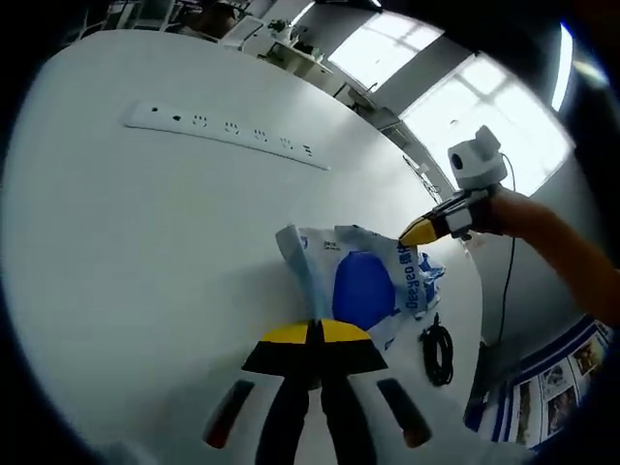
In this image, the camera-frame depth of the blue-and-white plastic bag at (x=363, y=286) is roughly 176mm.
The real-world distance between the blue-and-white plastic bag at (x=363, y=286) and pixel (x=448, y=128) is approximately 2609mm.
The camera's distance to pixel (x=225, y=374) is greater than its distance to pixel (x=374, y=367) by 28mm.
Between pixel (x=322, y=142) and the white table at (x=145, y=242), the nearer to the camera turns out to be the white table at (x=145, y=242).
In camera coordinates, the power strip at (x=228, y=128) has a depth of 212mm.
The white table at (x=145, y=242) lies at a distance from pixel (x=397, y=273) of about 258mm.
